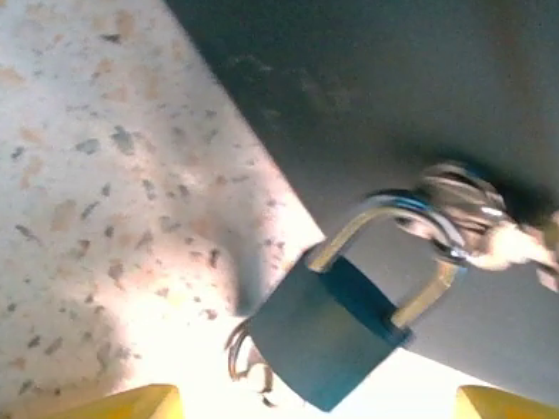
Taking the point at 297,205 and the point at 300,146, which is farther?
the point at 297,205

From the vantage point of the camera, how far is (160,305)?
10.1 cm

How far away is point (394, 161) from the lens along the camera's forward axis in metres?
0.085

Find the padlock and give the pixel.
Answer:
(330, 324)

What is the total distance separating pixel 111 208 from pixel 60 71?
0.074 feet

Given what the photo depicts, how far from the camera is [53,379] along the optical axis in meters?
0.090

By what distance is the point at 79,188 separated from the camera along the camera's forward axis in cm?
8.7

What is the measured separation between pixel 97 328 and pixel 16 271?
17mm

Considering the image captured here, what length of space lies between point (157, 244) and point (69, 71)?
0.105ft

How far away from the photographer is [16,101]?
3.08 inches

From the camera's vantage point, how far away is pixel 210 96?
10.0cm

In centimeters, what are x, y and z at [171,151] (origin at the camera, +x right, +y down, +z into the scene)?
(-1.8, -1.0, 9.7)

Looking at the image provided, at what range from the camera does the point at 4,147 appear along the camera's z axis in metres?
0.078

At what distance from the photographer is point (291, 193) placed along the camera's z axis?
0.119 metres

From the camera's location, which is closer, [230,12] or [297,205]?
[230,12]

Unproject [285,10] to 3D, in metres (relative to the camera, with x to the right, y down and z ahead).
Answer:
(0.001, -0.026, 0.073)

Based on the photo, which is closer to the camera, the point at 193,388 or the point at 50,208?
the point at 50,208
